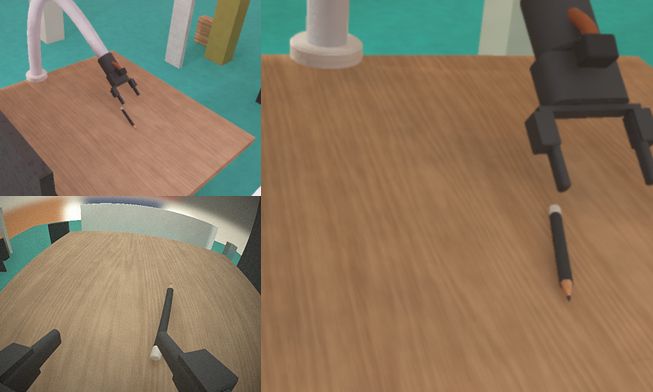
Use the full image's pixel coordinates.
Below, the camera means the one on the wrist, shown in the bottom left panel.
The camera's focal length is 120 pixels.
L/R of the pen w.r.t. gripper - right
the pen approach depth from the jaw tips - 3.8 centimeters
